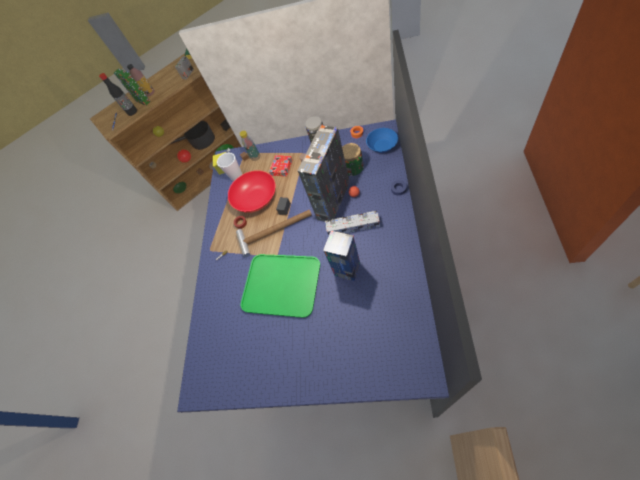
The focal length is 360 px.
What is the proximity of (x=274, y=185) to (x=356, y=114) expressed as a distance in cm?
69.7

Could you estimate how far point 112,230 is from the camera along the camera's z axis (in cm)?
251.5

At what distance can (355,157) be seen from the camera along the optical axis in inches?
51.36

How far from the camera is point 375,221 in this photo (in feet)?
4.026

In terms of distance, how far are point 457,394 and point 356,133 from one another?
40.27 inches

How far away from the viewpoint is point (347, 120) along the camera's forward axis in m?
1.852

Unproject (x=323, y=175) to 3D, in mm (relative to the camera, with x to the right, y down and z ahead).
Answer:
(11, -200, 1122)

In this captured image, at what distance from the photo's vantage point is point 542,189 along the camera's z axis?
1.953 metres

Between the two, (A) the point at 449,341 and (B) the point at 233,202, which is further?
(B) the point at 233,202

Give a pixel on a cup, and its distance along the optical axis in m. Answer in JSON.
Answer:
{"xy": [231, 169], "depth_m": 1.427}

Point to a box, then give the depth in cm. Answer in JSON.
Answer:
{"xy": [325, 173], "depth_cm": 113.3}

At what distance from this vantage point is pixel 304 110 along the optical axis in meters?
1.788

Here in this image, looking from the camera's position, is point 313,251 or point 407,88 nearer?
point 407,88

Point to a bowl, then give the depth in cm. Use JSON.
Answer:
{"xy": [381, 140], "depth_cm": 144.0}

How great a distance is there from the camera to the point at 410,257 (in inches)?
46.41

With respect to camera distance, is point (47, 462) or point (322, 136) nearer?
point (322, 136)

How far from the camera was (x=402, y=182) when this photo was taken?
4.279 feet

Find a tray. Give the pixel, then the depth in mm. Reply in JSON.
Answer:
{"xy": [281, 285], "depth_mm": 1222}

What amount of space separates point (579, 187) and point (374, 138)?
0.958m

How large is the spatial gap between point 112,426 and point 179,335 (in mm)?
531

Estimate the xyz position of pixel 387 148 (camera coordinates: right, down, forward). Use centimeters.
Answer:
(26.3, -35.7, 141.4)
